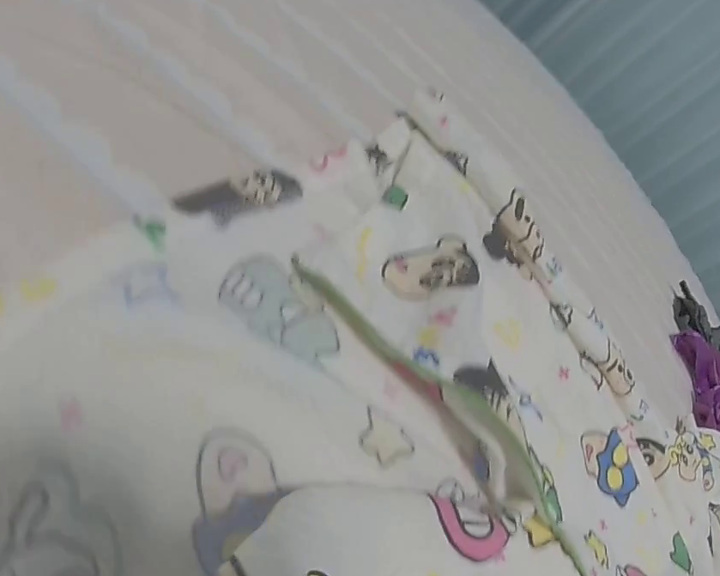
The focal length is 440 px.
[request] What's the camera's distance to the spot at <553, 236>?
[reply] Approx. 38.6 centimeters.
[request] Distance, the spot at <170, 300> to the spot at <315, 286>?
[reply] Approx. 5.9 centimeters.
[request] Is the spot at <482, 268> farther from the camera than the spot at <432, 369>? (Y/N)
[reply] Y.
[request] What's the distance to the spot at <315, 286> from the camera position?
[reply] Approx. 16.9 centimeters.
